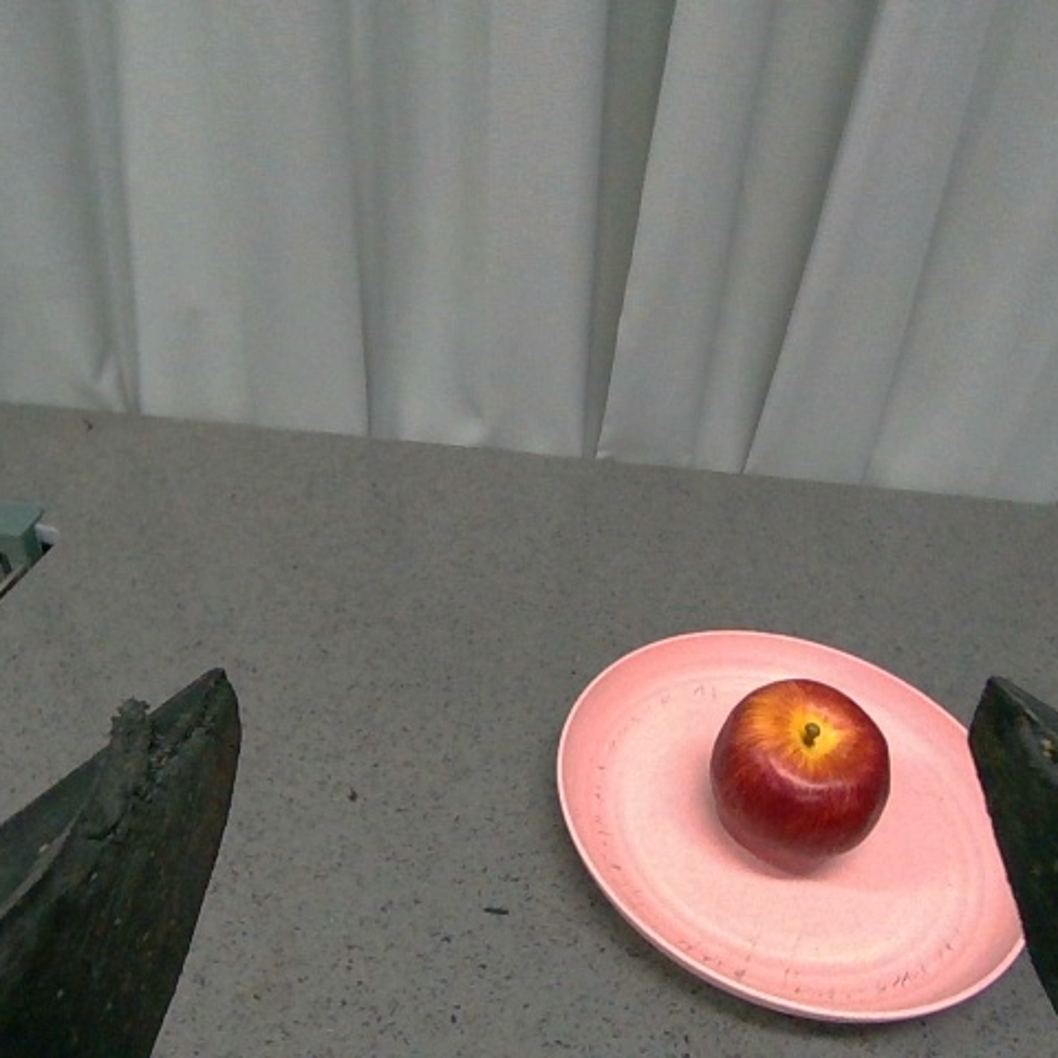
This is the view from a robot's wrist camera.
Before I do anything, I need to know how wide the apple located at 799,761 is. Tell me briefly. Answer: Approximately 3.0 inches.
depth from camera for the plate located at 902,926
Answer in a sentence. Answer: Its depth is about 15.4 inches.
Range to the apple located at 799,761? Answer in a sentence. Answer: That's 15.0 inches.
